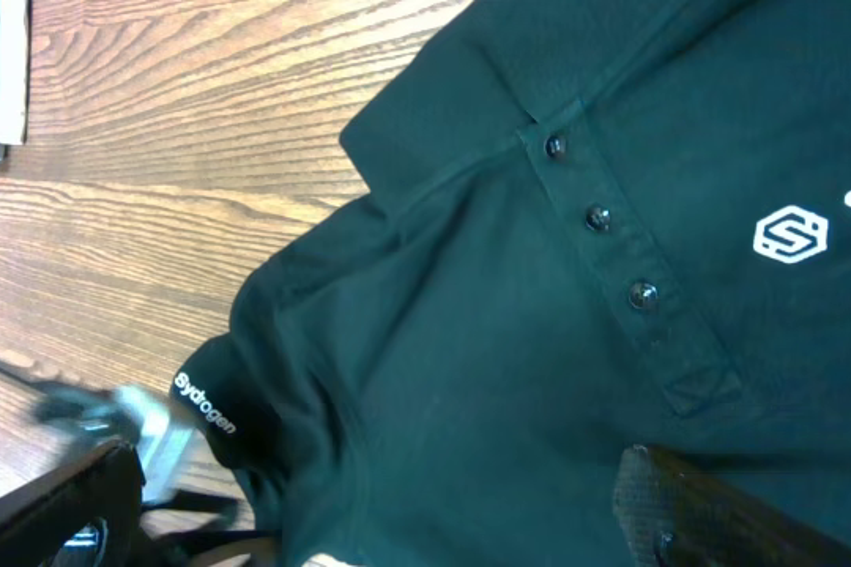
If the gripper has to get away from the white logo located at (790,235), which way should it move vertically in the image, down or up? Down.
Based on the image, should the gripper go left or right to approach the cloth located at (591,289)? Right.
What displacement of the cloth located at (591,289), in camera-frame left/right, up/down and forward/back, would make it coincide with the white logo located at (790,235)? 2.3 in to the right, 0.8 in up, 1.2 in back.
